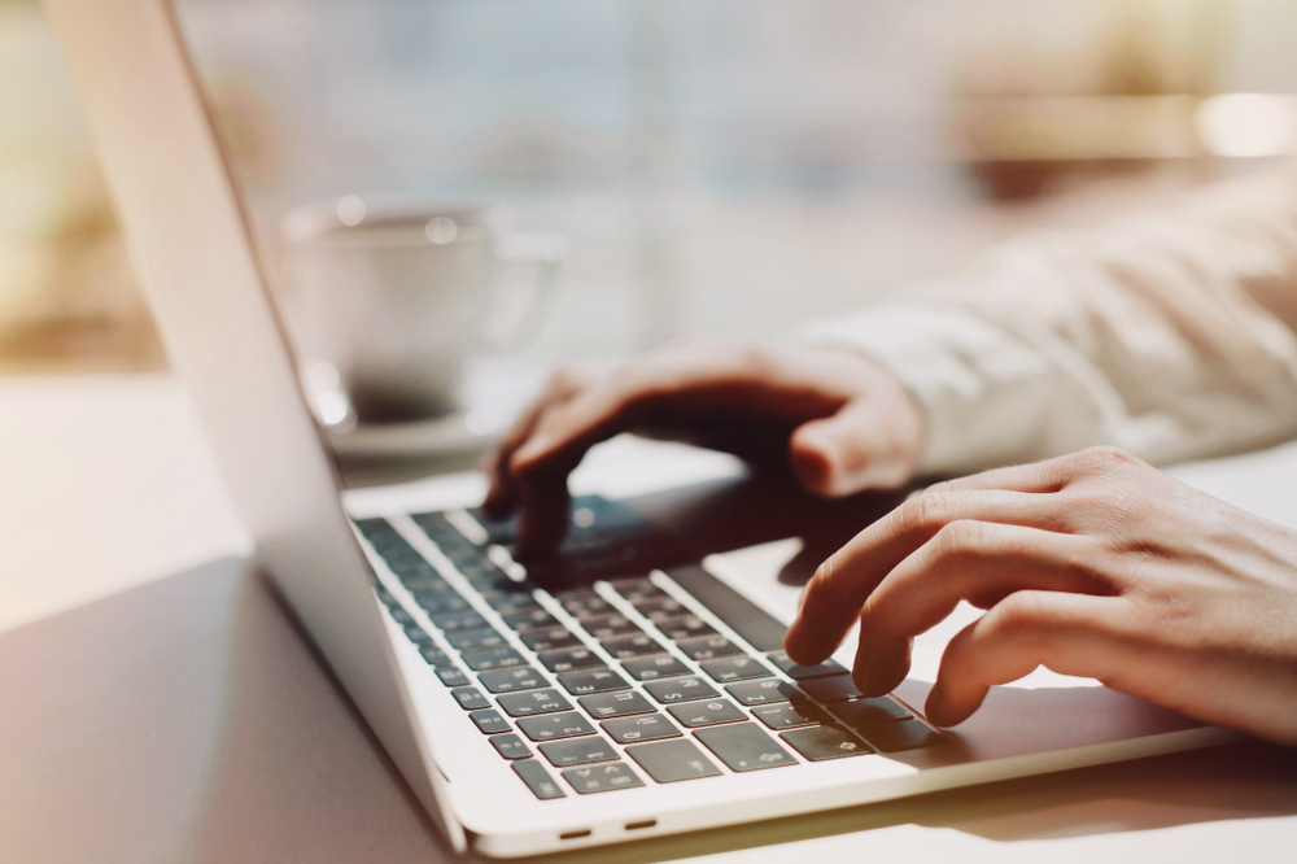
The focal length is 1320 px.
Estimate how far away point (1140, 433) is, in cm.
51.8
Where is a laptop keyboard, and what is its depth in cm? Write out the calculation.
Location: (620, 658)
Edges: (381, 580), (942, 741)
Span in pixels = √((942 − 381)² + (741 − 580)²) = 584 px
Physical span ≈ 14.9 cm
Distance = focal length × physical span / span in pixels = 1320 × 14.9 / 584 = 33.7 cm
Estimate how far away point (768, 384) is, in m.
0.498
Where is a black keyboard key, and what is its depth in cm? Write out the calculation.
Location: (732, 607)
Edges: (675, 567), (782, 645)
Span in pixels = √((782 − 675)² + (645 − 567)²) = 132 px
Physical span ≈ 3.8 cm
Distance = focal length × physical span / span in pixels = 1320 × 3.8 / 132 = 38.0 cm
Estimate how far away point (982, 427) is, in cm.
50.8
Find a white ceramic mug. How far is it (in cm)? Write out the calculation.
Location: (405, 302)
Edges: (296, 341), (566, 245)
Span in pixels = √((566 − 296)² + (341 − 245)²) = 287 px
Physical span ≈ 13.1 cm
Distance = focal length × physical span / span in pixels = 1320 × 13.1 / 287 = 60.3 cm
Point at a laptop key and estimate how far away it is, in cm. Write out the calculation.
Location: (673, 760)
Edges: (627, 753), (720, 769)
Span in pixels = √((720 − 627)² + (769 − 753)²) = 94 px
Physical span ≈ 2.1 cm
Distance = focal length × physical span / span in pixels = 1320 × 2.1 / 94 = 29.5 cm
